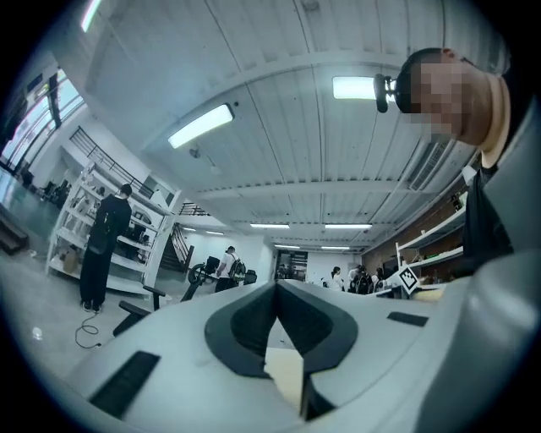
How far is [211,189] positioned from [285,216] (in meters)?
2.215

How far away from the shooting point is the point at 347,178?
205.8 centimetres

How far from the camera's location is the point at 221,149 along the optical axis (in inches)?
75.79

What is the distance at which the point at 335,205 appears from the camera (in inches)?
114.18

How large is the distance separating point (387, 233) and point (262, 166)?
4.564m

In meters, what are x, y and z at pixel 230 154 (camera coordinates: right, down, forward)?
(-0.717, -1.031, 2.011)

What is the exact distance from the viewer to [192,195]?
10.493 ft

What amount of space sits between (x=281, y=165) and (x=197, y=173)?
1.922 metres

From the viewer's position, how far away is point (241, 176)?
8.217 ft

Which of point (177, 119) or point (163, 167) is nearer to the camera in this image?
point (177, 119)

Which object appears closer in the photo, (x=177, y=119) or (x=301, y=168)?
(x=177, y=119)

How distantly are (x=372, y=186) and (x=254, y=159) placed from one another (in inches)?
84.46

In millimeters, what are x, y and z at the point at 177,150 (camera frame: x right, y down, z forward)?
(-1832, -1242, 1972)

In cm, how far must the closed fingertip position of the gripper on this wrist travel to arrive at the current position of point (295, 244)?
553.4

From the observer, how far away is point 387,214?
2.798 m

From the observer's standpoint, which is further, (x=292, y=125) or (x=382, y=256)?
(x=382, y=256)

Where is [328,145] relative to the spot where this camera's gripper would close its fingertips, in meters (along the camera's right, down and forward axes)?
(0.783, -1.024, 1.486)

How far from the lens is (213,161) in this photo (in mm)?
2195

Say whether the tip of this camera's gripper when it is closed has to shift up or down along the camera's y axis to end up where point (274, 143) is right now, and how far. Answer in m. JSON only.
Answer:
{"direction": "up", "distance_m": 1.094}

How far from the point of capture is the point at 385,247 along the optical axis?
3668mm

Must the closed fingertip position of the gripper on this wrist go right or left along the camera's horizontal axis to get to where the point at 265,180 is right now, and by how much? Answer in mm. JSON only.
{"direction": "left", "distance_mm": 156}

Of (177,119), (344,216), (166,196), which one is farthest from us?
(166,196)

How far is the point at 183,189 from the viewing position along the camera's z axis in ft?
9.527

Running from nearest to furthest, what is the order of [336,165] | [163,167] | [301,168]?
[336,165]
[301,168]
[163,167]

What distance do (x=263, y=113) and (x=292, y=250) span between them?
5.399 meters

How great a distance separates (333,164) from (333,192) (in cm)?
54.2

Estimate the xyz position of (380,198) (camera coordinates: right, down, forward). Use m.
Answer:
(2.392, -0.358, 2.315)
